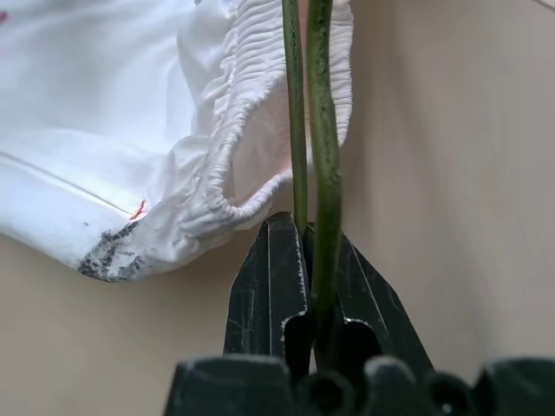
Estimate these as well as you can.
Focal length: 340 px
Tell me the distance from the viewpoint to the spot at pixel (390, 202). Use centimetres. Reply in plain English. The depth of the spot at pixel (390, 202) is 16.1 cm.
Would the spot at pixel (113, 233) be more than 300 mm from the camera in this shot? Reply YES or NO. NO
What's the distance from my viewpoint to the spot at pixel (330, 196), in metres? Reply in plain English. From the lens, the spot at pixel (330, 196) is about 0.062 m away.
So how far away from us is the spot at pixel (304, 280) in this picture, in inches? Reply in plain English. From the lens, the spot at pixel (304, 280) is about 2.6 in away.
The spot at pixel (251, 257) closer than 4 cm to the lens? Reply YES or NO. NO
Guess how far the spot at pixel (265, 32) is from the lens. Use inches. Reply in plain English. The spot at pixel (265, 32) appears at a camera distance of 4.6 in.
